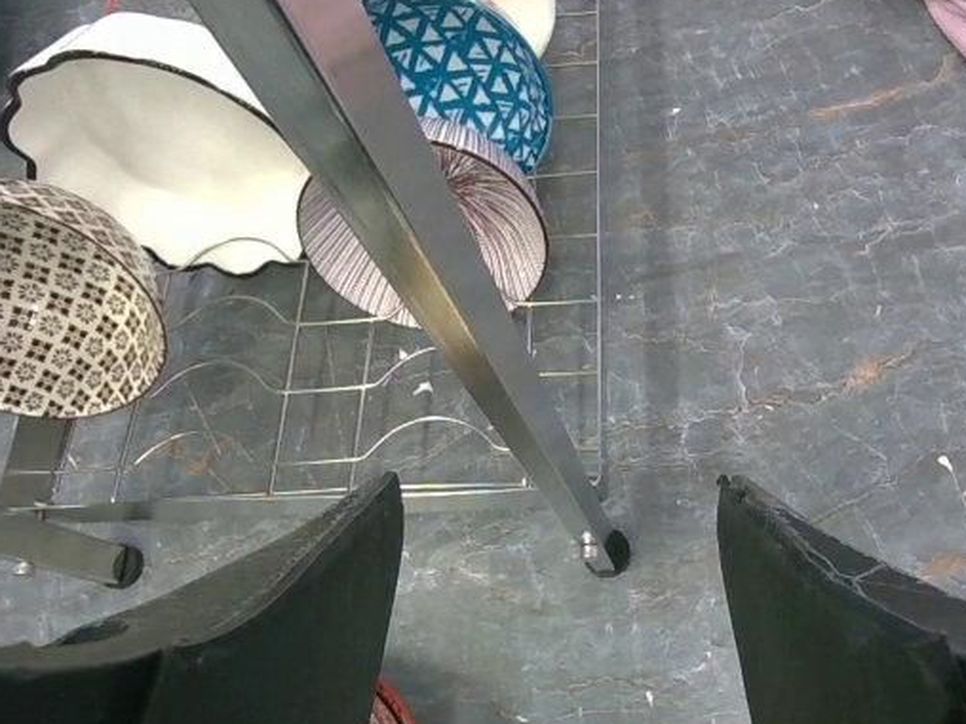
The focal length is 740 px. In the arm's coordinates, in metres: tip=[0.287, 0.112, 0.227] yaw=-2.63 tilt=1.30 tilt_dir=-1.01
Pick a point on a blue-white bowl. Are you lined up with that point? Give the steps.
Blue-white bowl: at (504, 99)
Where the gripper would land, going straight down: (638, 634)
Offset right in the image ≈ -0.052 m
Offset up in the image ≈ 0.256 m
Image right, in the arm's axes = (cos(yaw), sin(yaw)) = (cos(-2.63), sin(-2.63)) = (-0.872, -0.490)
Image up, in the arm's axes = (-sin(yaw), cos(yaw)) = (0.490, -0.872)
Move = offset right · image right + offset up · image up = -0.052 · (-0.872, -0.490) + 0.256 · (0.490, -0.872) = (0.171, -0.198) m
New position = tip + move = (0.287, 0.112) + (0.171, -0.198) = (0.458, -0.086) m
Length of the move = √(0.171² + (-0.198)²) = 0.262 m
Lined up (within 0.02 m)? 0.262 ≥ 0.02, so no
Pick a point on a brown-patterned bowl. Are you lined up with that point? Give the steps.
Brown-patterned bowl: at (61, 329)
Where the gripper would land, going straight down: (638, 634)
Offset right in the image ≈ -0.244 m
Offset up in the image ≈ 0.122 m
Image right, in the arm's axes = (cos(yaw), sin(yaw)) = (cos(-2.63), sin(-2.63)) = (-0.872, -0.490)
Image up, in the arm's axes = (-sin(yaw), cos(yaw)) = (0.490, -0.872)
Move = offset right · image right + offset up · image up = -0.244 · (-0.872, -0.490) + 0.122 · (0.490, -0.872) = (0.273, 0.013) m
New position = tip + move = (0.287, 0.112) + (0.273, 0.013) = (0.560, 0.125) m
Length of the move = √(0.273² + 0.013²) = 0.273 m
Lined up (within 0.02 m)? 0.273 ≥ 0.02, so no
